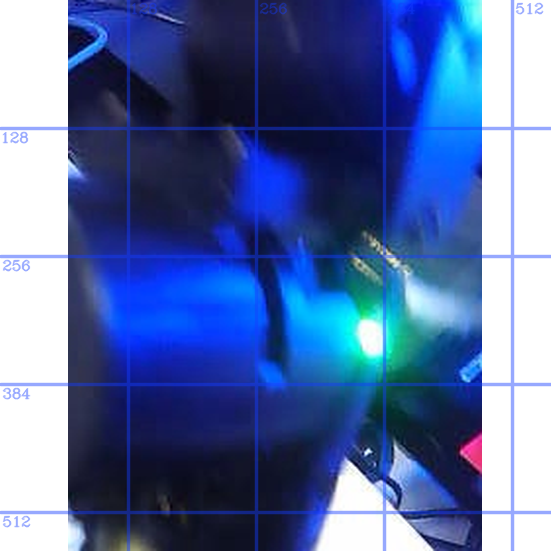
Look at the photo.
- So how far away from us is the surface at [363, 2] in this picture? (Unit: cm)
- Approximately 18.1 centimetres.
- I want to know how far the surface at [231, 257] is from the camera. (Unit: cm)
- Approximately 16.2 centimetres.
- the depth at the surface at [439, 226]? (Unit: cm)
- Approximately 20.8 centimetres.
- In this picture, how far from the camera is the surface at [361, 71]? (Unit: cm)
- Approximately 18.5 centimetres.
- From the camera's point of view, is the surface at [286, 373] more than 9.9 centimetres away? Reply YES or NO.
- YES.
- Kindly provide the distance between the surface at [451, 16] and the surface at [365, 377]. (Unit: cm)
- Approximately 7.2 centimetres.
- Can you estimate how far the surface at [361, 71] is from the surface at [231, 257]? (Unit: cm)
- Approximately 5.0 centimetres.
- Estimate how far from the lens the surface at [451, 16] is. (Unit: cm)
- Approximately 18.3 centimetres.
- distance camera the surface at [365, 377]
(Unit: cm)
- Approximately 18.6 centimetres.
